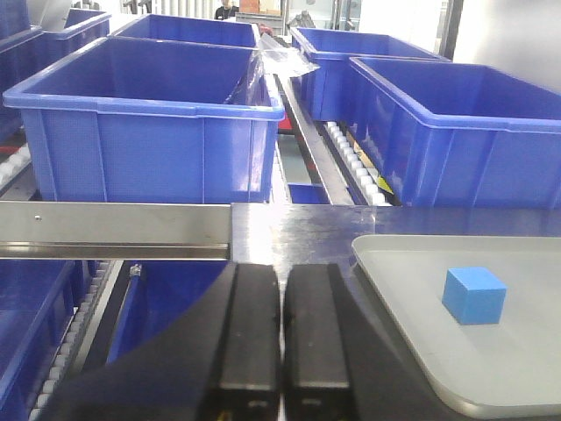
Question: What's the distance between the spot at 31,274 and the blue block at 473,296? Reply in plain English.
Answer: Around 101.2 centimetres, point to point.

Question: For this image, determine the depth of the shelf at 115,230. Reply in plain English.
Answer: Close to 62.4 centimetres.

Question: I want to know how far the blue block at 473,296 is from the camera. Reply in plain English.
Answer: Depth: 35.8 centimetres.

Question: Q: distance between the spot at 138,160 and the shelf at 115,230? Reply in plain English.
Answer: Looks like 11.3 centimetres.

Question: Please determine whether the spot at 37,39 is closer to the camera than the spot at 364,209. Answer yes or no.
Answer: no

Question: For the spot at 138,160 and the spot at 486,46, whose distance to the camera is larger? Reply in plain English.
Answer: The spot at 486,46 is further away.

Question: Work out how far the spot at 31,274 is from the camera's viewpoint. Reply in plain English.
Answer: Close to 104.3 centimetres.

